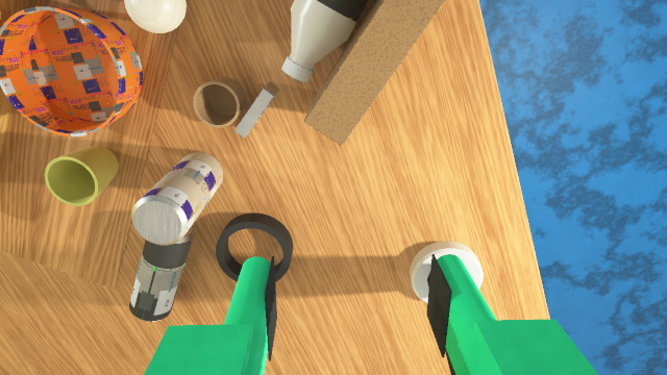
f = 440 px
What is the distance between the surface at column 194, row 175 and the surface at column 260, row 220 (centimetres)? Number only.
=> 10.7
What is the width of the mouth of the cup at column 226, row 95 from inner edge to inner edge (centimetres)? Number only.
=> 4.3
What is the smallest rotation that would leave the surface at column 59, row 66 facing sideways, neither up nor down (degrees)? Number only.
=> 90
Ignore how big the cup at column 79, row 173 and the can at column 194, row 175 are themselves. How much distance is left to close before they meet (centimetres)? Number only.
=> 6.8
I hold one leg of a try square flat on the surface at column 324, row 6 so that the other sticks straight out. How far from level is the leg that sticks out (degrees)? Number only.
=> 87
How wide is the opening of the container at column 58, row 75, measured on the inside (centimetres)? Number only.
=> 12.1
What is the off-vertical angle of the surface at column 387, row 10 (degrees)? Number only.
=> 90
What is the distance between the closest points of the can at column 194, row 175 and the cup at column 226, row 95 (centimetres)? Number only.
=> 4.7
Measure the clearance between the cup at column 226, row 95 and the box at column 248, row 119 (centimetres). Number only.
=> 0.5
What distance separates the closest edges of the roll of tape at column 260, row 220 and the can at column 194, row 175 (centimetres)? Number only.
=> 4.4
